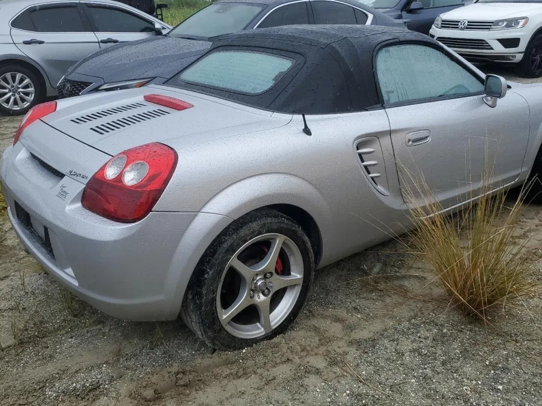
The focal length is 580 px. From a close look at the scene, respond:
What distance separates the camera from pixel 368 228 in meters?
3.13

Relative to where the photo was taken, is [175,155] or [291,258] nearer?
[175,155]

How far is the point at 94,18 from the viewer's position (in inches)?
321

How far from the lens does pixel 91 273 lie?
237 centimetres

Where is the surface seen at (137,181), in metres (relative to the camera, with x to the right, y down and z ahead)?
(-0.54, -0.09, 2.31)

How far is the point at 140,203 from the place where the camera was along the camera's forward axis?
2284 mm

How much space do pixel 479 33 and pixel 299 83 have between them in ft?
25.5

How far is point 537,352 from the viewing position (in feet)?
9.15

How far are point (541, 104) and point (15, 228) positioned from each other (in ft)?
11.7

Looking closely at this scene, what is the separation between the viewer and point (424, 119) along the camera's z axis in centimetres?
329

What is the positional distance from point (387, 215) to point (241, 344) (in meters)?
1.07

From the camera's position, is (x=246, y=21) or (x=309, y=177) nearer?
(x=309, y=177)

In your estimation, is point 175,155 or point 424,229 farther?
point 424,229

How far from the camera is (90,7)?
26.8ft

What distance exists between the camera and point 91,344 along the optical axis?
287cm

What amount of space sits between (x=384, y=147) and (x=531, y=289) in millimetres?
1072

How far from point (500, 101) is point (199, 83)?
2002mm

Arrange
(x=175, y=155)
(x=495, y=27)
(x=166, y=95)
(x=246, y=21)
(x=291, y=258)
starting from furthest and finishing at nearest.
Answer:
(x=495, y=27) > (x=246, y=21) > (x=166, y=95) > (x=291, y=258) > (x=175, y=155)

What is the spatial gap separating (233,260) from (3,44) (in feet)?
20.9

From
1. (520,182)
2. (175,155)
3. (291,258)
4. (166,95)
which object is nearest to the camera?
(175,155)

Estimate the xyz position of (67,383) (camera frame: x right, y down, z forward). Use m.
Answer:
(-0.90, 0.80, 2.59)

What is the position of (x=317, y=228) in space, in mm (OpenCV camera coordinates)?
(234, 125, 2894)

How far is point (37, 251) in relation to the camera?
273 centimetres
